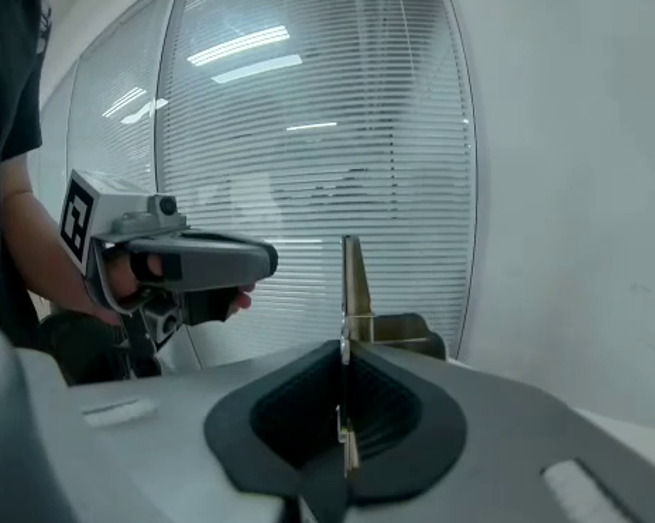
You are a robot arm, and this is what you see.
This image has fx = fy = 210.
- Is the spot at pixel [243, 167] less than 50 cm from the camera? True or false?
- false
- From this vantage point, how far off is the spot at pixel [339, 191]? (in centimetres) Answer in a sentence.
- The spot at pixel [339, 191] appears at a camera distance of 58.2 cm.
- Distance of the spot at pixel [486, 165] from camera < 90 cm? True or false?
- true
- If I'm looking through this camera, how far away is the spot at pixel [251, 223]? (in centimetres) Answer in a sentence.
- The spot at pixel [251, 223] appears at a camera distance of 66.4 cm.
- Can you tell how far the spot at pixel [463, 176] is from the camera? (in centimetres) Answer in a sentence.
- The camera sees the spot at pixel [463, 176] at a depth of 50.7 cm.
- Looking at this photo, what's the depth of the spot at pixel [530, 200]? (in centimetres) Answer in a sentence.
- The z-distance from the camera to the spot at pixel [530, 200] is 44.1 cm.
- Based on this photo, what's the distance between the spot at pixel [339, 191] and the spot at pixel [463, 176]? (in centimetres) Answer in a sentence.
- The actual distance between the spot at pixel [339, 191] and the spot at pixel [463, 176] is close to 36.4 cm.
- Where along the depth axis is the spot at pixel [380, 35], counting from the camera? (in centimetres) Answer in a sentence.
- In camera coordinates, the spot at pixel [380, 35] has a depth of 41.2 cm.
